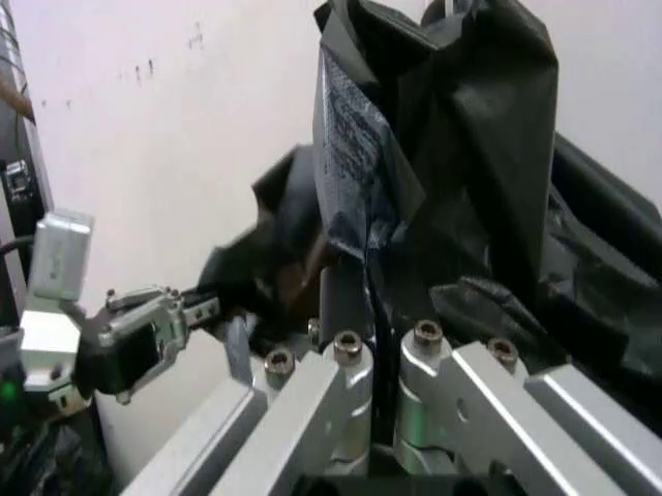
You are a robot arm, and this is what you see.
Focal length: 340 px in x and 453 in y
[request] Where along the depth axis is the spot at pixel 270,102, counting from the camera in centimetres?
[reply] 43.6 centimetres.
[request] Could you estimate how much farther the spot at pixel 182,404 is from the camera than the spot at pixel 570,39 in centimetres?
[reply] 31.2 centimetres.
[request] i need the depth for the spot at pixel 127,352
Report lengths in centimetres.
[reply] 21.2 centimetres.
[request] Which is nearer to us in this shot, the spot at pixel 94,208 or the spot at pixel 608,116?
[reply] The spot at pixel 608,116.
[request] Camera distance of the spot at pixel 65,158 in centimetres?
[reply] 63.5 centimetres.
